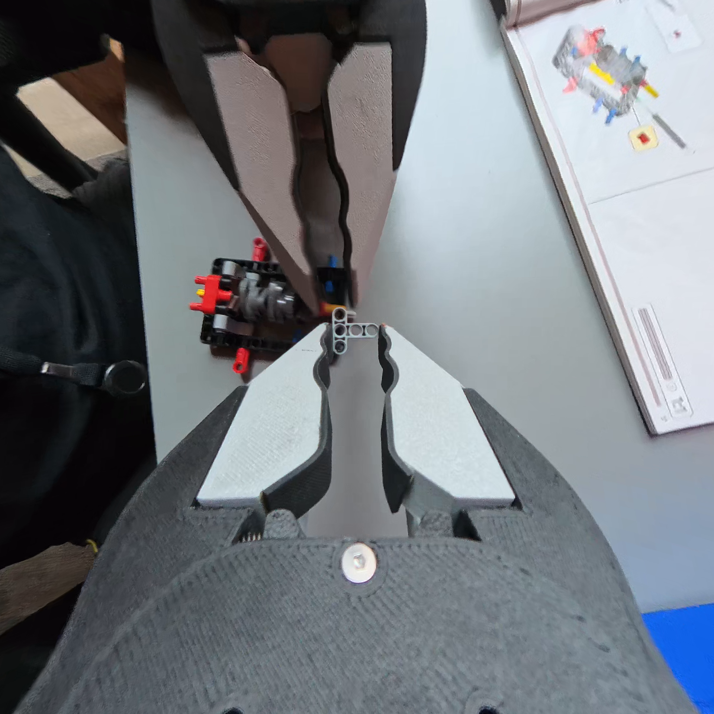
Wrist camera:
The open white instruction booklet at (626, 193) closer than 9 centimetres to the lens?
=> No
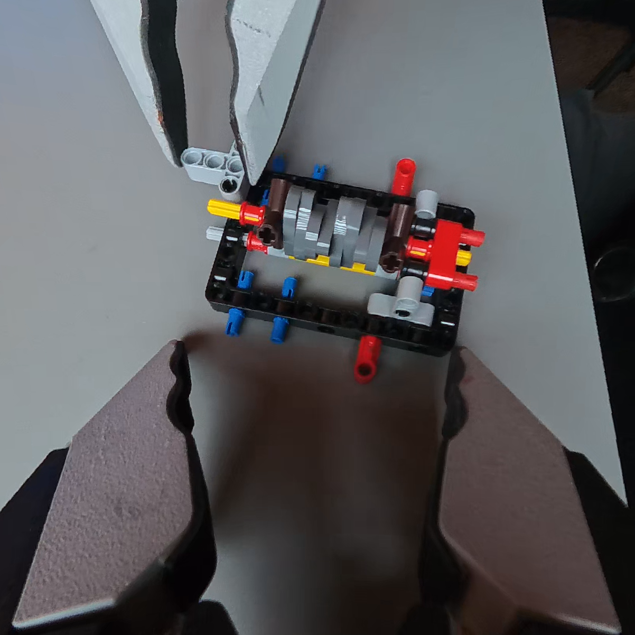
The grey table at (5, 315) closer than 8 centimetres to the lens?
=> No
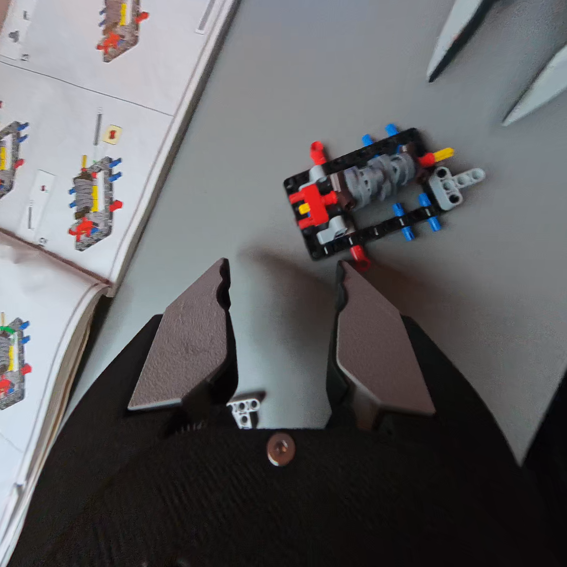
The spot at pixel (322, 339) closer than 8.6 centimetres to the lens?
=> No
